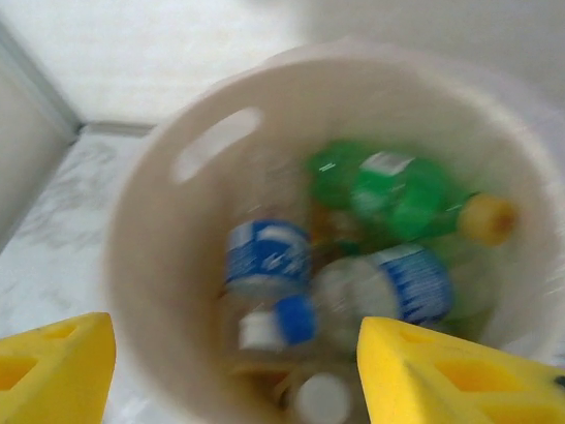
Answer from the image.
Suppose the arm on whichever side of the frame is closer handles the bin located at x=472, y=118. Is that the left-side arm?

No

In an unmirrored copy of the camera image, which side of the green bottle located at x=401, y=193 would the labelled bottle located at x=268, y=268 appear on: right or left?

Left

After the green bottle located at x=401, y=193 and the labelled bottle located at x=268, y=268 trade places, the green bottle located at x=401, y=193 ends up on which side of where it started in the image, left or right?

Left

